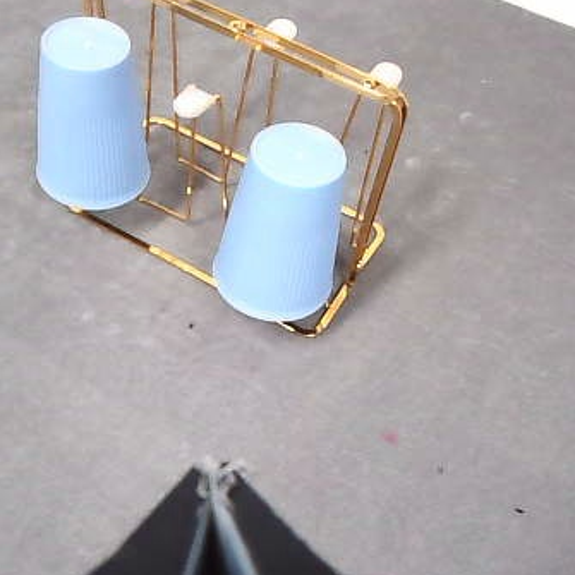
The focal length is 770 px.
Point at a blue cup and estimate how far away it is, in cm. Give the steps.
Pixel: (93, 158)
Edge pixels: (93, 18), (93, 208)
Apparent span = 208 - 18 = 190 px
Physical span ≈ 11.6 cm
Distance = focal length × physical span / apparent span = 770 × 11.6 / 190 = 47.0 cm
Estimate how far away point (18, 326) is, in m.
0.538
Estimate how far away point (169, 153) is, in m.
0.643
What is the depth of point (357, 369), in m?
0.537
